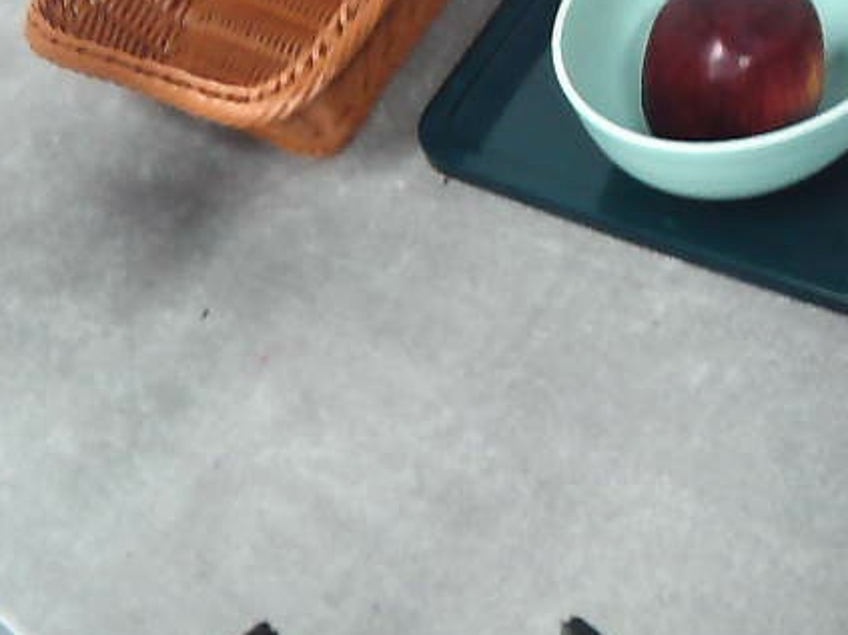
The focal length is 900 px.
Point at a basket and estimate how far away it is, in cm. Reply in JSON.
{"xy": [293, 15], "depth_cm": 45.6}
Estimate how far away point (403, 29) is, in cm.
41.0
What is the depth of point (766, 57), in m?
0.294
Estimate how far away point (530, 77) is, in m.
0.397
